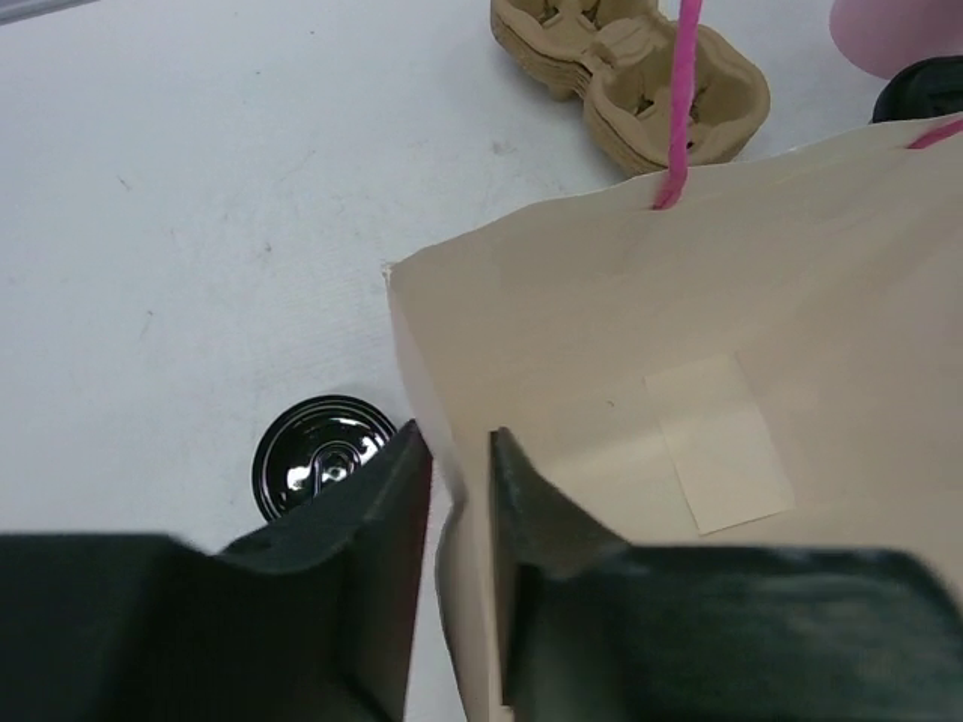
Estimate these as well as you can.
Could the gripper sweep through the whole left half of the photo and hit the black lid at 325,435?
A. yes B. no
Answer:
A
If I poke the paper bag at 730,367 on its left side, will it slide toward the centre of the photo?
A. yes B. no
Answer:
B
